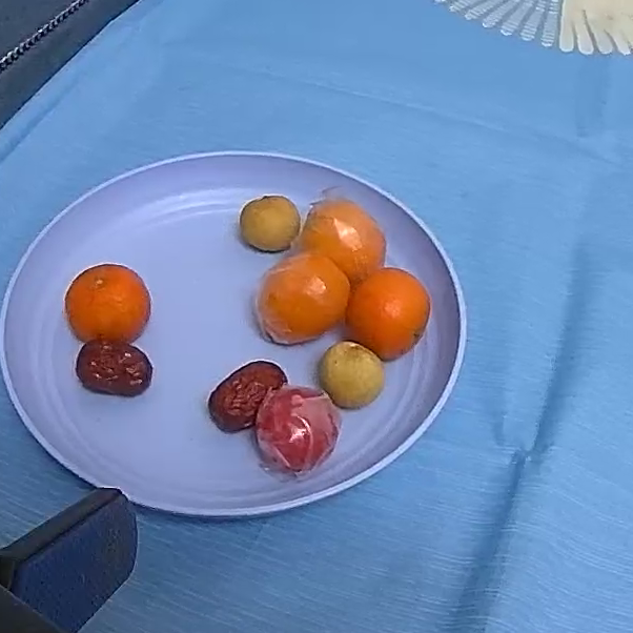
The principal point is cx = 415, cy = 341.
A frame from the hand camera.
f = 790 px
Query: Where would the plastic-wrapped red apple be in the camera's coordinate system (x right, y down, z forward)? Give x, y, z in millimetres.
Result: (-36, 41, 284)
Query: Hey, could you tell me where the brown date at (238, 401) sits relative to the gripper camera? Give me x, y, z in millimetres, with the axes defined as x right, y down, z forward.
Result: (-60, 32, 299)
